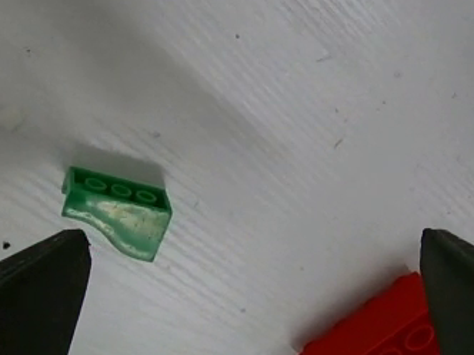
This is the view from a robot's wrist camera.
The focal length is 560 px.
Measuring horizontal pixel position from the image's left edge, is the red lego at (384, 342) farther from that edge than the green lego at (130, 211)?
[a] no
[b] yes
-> [b]
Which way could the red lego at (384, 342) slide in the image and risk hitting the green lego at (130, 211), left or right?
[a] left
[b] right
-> [a]
